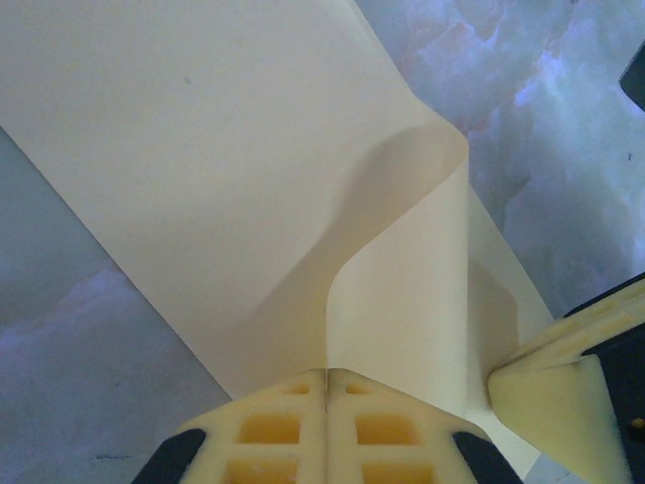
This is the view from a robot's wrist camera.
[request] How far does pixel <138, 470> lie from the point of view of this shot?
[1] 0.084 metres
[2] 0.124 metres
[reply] 1
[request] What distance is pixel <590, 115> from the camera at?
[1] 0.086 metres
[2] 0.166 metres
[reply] 2
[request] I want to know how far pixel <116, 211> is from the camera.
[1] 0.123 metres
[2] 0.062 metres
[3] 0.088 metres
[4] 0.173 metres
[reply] 3
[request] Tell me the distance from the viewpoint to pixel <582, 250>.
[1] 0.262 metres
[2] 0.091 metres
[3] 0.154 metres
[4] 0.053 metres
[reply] 3
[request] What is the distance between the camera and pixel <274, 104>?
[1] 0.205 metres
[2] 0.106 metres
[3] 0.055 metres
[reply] 2
